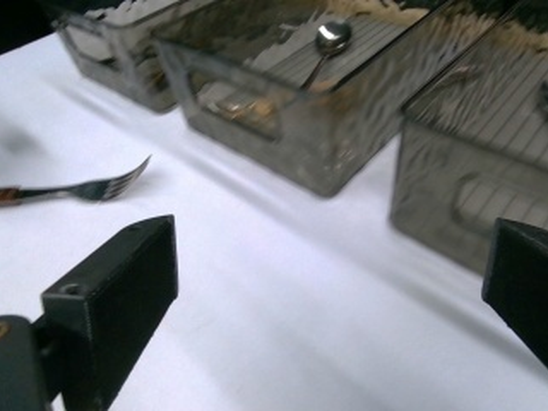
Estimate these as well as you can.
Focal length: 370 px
Depth of point (148, 362) from the viewer? [mm]
Answer:
182 millimeters
Depth of point (336, 98) from the viewer? [mm]
Answer:
184 millimeters
Depth of point (120, 348) from the viewer? [mm]
Answer:
69 millimeters
